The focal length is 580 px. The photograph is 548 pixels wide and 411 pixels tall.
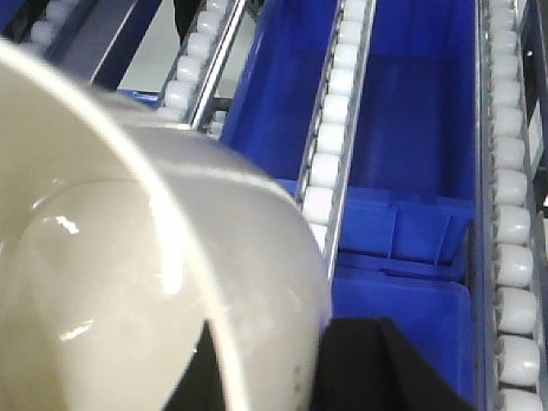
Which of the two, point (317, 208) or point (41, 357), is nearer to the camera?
point (41, 357)

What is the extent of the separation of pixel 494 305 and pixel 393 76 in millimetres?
690

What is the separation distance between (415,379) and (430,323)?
0.786 metres

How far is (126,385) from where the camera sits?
0.171m

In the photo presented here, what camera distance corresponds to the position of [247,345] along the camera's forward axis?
0.079m

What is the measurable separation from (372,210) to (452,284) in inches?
6.42

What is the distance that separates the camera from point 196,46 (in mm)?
587

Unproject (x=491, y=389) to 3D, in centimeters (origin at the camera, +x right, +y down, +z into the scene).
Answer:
(14.3, 12.1, 38.4)

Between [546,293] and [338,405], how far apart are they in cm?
39.4

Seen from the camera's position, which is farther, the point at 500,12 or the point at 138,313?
the point at 500,12

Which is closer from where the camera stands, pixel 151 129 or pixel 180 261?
pixel 151 129

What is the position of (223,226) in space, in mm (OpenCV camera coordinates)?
(-7, 3, 87)

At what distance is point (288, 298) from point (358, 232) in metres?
0.688

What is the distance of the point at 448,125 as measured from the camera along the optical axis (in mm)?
953

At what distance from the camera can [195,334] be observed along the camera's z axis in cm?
16.8

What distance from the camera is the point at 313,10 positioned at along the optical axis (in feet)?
3.468

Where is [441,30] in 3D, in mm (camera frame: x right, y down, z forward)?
(292, -307, 1018)

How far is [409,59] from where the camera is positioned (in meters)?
1.058

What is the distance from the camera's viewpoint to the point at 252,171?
0.124 meters

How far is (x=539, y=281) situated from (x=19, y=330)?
365 millimetres

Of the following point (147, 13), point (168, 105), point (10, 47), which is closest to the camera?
point (10, 47)

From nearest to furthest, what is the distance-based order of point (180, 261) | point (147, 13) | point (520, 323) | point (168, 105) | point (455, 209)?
point (180, 261), point (520, 323), point (168, 105), point (147, 13), point (455, 209)

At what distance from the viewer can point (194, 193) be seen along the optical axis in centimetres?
8.4
